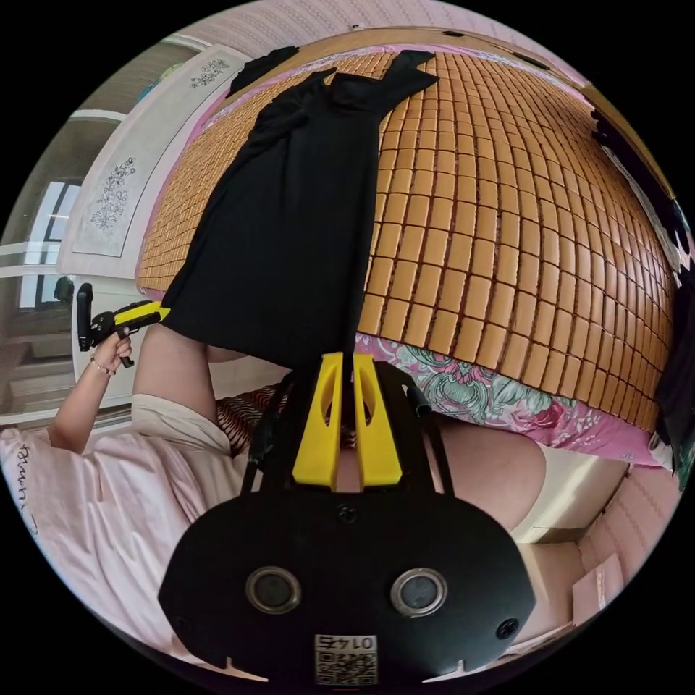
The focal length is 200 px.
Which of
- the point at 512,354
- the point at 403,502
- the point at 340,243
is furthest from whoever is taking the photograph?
the point at 340,243

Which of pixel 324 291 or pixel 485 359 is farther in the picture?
pixel 324 291

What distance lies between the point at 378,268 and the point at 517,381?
6.55 inches

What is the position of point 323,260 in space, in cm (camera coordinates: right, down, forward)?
(-3.0, -9.9, 20.3)

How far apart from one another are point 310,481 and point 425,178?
0.26m

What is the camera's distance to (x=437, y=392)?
6.94 inches

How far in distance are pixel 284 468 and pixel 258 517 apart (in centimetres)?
2.0

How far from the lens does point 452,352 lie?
0.16m

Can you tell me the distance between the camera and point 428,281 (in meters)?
0.17

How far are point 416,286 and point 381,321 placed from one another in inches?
1.81

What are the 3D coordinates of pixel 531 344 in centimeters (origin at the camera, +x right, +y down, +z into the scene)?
(15.5, -0.7, 13.2)

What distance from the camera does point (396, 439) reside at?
0.225ft

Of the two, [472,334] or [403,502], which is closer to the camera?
[403,502]

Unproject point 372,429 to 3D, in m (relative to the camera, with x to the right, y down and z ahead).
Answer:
(0.008, 0.029, 0.073)

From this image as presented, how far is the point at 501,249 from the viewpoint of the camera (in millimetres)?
135

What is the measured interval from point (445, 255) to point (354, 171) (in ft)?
0.47

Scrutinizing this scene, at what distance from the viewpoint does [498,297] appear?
14.2cm

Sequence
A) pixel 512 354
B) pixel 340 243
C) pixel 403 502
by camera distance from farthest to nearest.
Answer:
pixel 340 243
pixel 512 354
pixel 403 502

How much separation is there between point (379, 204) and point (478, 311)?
146 mm

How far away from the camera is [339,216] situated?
0.624 ft

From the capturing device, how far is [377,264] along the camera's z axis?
18.4 centimetres

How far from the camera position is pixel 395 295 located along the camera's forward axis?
0.18m
